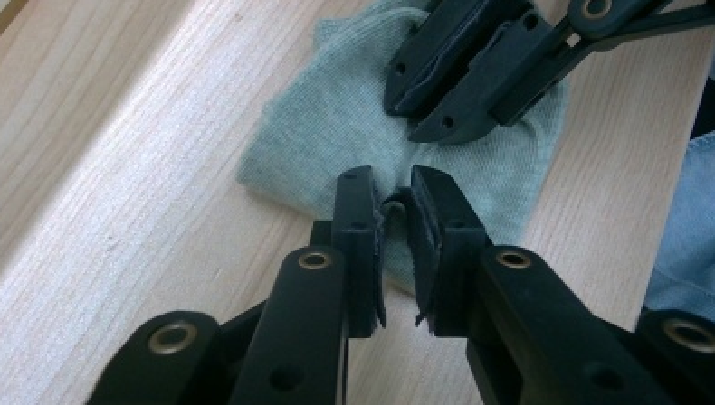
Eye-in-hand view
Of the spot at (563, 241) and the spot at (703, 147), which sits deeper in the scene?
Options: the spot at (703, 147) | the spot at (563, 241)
the spot at (703, 147)
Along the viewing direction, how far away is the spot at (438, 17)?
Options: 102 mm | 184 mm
102 mm
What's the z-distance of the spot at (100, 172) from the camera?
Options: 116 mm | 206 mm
116 mm
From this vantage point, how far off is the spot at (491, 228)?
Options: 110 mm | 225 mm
110 mm
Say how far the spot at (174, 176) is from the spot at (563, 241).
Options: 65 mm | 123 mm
123 mm
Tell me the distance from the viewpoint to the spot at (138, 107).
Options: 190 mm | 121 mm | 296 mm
121 mm
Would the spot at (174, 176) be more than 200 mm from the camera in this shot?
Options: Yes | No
No
